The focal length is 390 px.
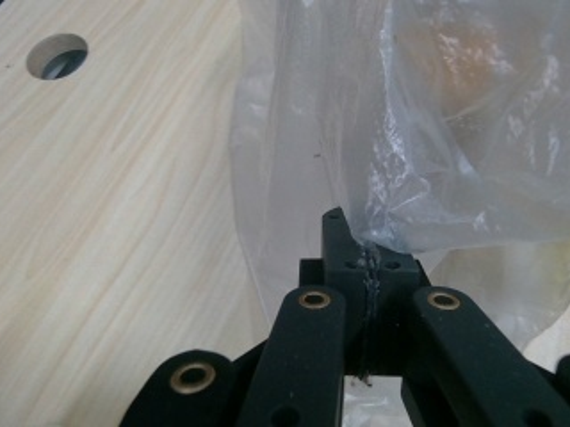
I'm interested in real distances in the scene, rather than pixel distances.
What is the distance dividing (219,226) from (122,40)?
19.3 cm

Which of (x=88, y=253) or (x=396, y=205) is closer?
(x=396, y=205)

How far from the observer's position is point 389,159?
10.3 cm

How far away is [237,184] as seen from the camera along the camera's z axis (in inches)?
10.54

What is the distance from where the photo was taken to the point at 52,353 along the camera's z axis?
0.24 m

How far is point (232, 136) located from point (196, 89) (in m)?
0.05

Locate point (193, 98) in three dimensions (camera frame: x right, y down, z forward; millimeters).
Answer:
(-69, -87, 301)

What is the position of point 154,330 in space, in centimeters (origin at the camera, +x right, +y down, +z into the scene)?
(-7.7, 6.9, 23.7)

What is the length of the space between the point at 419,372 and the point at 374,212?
0.133 feet

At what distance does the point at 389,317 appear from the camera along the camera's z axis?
0.08 meters

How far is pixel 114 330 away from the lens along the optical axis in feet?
0.79

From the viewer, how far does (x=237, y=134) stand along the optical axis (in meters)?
0.28

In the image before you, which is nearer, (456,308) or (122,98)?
(456,308)

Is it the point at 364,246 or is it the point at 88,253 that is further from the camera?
the point at 88,253

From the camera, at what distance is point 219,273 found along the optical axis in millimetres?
246

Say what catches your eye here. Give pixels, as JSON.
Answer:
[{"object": "bag film", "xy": [478, 114]}]

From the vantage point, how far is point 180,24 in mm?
333

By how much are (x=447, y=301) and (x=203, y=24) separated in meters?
0.33
